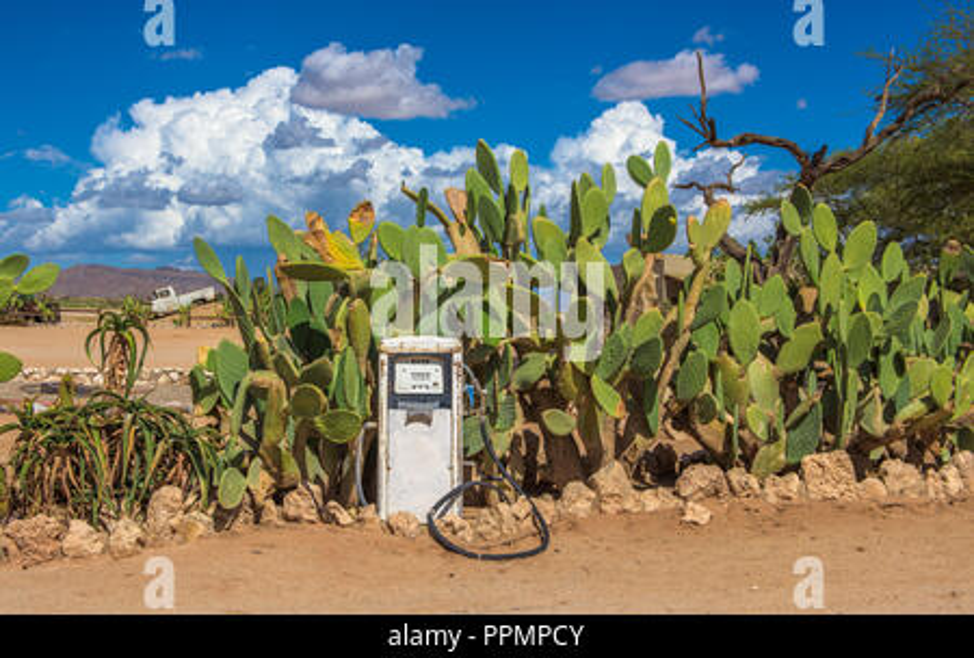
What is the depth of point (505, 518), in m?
4.434
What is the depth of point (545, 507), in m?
4.684
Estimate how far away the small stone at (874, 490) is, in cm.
510.2
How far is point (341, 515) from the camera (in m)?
4.590
